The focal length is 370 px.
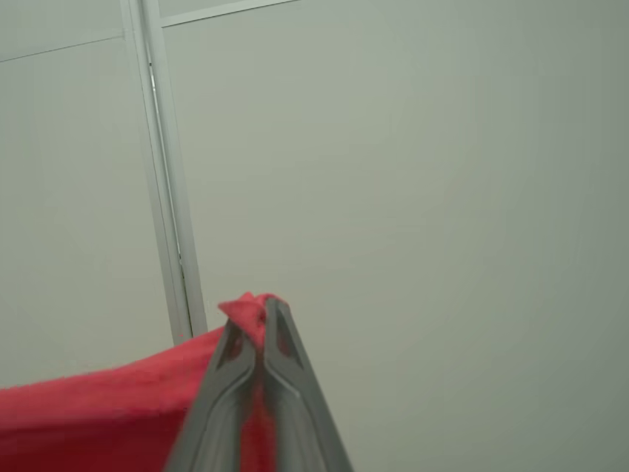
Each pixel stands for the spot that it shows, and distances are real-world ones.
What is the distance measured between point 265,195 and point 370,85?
0.273 m

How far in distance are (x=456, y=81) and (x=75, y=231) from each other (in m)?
0.759

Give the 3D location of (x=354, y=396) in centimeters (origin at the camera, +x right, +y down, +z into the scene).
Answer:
(7.6, 30.2, 68.4)

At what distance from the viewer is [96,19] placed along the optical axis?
68.0 centimetres

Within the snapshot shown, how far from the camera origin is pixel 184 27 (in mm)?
703

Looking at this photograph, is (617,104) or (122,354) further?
(617,104)

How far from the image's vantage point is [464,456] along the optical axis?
27.21 inches

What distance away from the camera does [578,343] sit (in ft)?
2.355

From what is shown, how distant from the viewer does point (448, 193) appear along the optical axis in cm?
71.9

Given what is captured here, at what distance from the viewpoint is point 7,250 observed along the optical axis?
0.632 m

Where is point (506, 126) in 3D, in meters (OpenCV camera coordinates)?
(0.336, -0.192, 0.732)

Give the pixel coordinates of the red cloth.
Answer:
(1, 440)

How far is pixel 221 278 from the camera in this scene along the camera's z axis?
2.228 feet

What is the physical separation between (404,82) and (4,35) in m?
0.775

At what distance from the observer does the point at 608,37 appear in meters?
0.753

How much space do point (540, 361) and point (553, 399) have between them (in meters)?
0.077
